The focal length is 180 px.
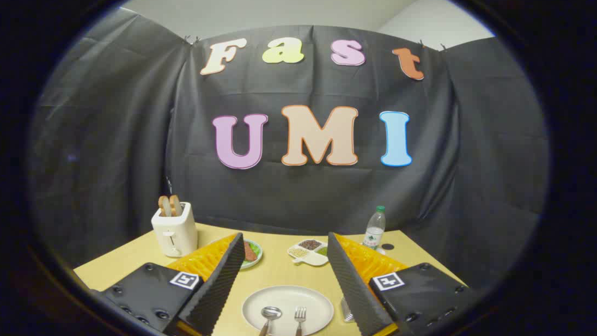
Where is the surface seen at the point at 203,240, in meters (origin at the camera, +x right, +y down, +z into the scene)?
(-0.397, 0.353, 0.615)

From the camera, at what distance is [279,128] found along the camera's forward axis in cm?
84.3

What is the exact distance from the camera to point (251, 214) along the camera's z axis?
886mm

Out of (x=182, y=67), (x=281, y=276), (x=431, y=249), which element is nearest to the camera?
(x=281, y=276)

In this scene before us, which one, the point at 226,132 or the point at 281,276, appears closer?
the point at 281,276

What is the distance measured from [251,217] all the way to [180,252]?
477mm

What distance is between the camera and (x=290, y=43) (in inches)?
31.55

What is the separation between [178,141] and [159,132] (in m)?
0.179

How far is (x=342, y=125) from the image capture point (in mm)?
814

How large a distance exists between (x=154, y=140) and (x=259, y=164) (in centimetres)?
74.0

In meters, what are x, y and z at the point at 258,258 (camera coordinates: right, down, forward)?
(-0.130, 0.343, 0.509)

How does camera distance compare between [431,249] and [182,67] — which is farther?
[182,67]

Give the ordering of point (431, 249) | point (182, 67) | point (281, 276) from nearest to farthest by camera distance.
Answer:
point (281, 276) → point (431, 249) → point (182, 67)

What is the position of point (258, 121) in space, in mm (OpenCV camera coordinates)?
(-199, -266, 849)

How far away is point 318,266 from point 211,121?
3.089 ft

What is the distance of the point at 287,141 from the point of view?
0.844 meters

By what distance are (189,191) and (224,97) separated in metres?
0.656

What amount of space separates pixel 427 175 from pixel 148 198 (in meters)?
1.666

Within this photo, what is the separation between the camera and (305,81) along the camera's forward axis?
2.669 ft

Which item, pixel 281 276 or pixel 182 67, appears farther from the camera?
pixel 182 67

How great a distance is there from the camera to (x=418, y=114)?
0.770m

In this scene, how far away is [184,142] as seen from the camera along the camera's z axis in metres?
0.895

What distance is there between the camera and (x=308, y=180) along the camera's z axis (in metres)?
0.848
